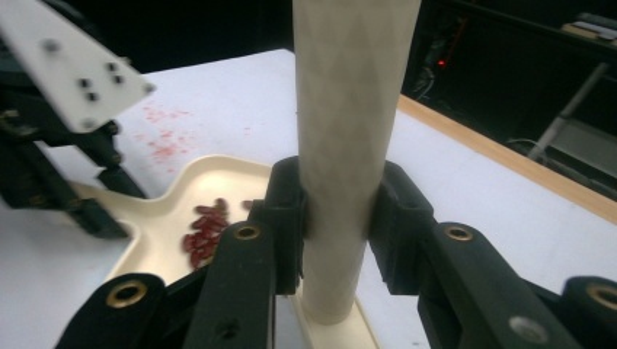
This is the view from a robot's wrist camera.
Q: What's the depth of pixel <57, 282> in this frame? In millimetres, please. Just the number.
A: 208
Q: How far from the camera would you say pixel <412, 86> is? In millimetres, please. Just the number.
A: 1877
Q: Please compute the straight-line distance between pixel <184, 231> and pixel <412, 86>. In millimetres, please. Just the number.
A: 1863
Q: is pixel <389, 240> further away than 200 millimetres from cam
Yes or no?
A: No.
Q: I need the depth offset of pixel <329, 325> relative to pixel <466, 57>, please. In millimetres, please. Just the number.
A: -1568
